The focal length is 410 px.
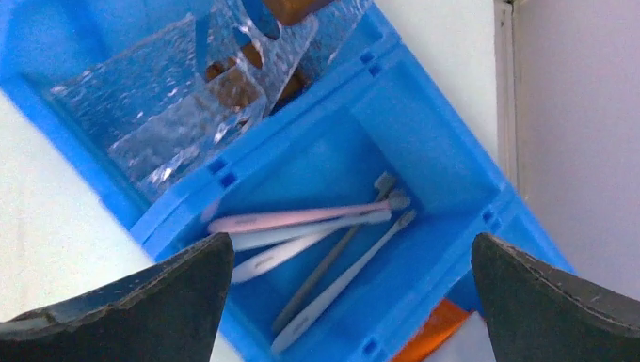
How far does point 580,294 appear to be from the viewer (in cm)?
8.2

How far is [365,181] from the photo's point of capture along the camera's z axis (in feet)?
1.301

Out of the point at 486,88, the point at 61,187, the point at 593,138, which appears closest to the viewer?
the point at 61,187

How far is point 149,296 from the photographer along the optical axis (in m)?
0.091

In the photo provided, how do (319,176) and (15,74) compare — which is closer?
(15,74)

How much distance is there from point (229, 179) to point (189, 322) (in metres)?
0.148

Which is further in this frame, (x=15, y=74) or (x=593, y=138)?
(x=593, y=138)

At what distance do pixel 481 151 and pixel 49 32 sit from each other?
0.309m

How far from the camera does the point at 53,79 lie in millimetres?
312

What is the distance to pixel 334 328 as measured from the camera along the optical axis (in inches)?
12.23

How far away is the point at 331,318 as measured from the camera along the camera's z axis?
1.094ft

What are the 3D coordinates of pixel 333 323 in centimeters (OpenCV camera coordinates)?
(1.1, 11.5, 32.0)

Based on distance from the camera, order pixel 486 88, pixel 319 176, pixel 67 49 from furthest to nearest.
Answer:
pixel 486 88 > pixel 319 176 > pixel 67 49

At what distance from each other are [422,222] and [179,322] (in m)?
0.309

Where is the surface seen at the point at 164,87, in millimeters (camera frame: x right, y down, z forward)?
(-125, -75, 341)

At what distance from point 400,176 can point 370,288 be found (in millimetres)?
123

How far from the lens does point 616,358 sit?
63 mm

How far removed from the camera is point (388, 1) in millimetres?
457

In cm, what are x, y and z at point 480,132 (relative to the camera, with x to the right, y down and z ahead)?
(18.6, -5.6, 45.5)

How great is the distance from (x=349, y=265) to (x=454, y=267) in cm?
11.3

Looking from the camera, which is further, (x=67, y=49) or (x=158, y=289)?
(x=67, y=49)

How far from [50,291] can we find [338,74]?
0.266 m

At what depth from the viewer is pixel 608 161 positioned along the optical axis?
402 mm
